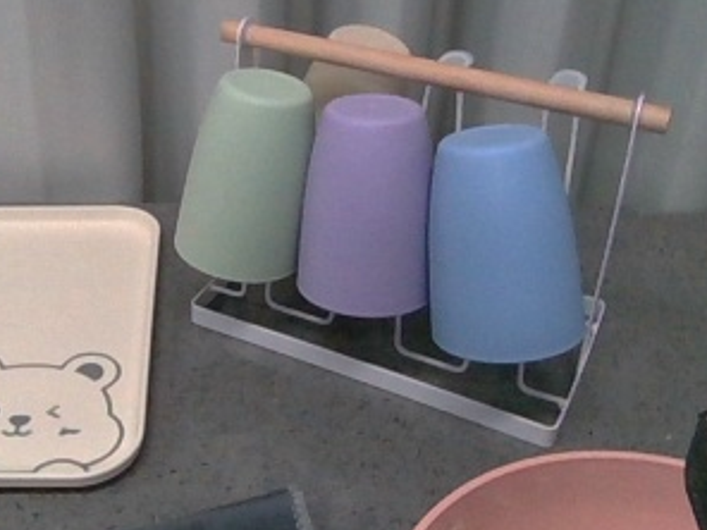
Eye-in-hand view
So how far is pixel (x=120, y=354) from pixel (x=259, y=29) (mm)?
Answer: 215 millimeters.
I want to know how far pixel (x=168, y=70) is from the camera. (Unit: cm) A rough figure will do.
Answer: 71 centimeters.
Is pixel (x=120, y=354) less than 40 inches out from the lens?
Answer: Yes.
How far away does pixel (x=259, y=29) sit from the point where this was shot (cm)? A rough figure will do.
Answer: 56 centimeters.
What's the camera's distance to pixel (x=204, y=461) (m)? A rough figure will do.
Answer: 0.51 meters.
